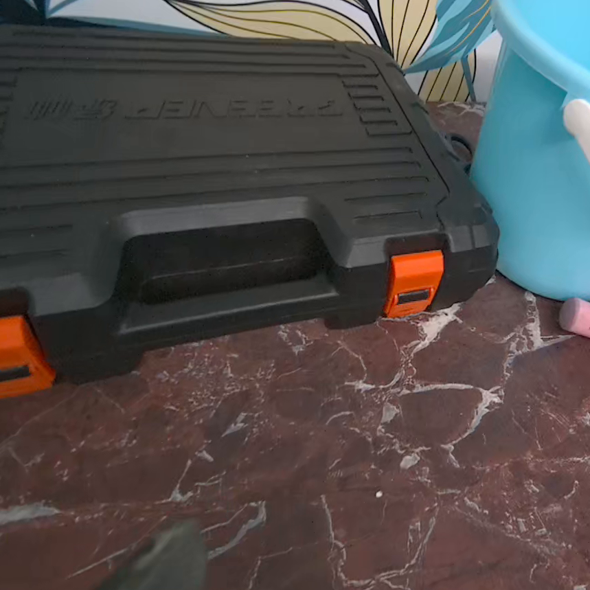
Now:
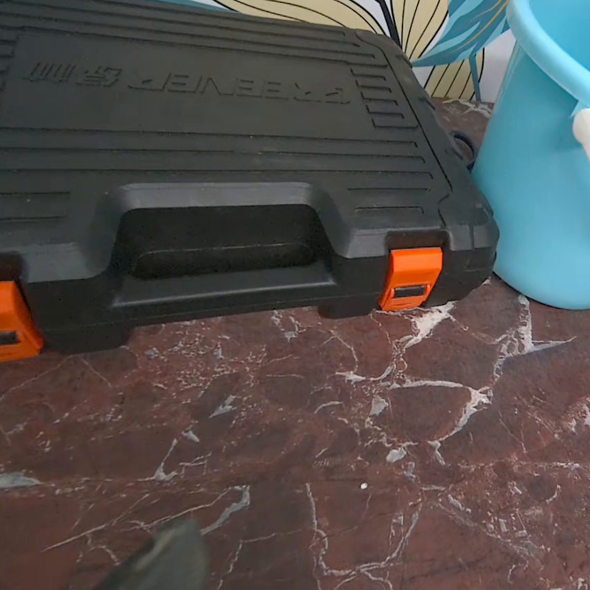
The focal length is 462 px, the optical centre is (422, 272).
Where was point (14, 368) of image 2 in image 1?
[29, 401]
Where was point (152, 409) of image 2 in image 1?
[165, 431]
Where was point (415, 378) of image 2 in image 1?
[424, 383]
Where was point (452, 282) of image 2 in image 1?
[455, 284]
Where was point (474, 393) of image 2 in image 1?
[485, 393]
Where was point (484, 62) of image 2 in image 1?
[476, 63]
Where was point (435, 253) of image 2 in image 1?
[436, 256]
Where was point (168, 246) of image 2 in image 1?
[172, 269]
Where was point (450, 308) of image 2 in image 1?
[456, 310]
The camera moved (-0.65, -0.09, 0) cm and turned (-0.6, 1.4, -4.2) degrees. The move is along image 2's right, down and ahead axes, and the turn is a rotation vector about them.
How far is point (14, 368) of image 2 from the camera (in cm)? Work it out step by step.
Same point in image 1: (29, 401)
Lens distortion: small, but non-square pixels can throw off triangulation
Depth ≈ 25.3 cm
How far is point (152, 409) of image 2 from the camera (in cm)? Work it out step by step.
Same point in image 1: (165, 431)
Lens distortion: small, but non-square pixels can throw off triangulation
Depth ≈ 26.1 cm
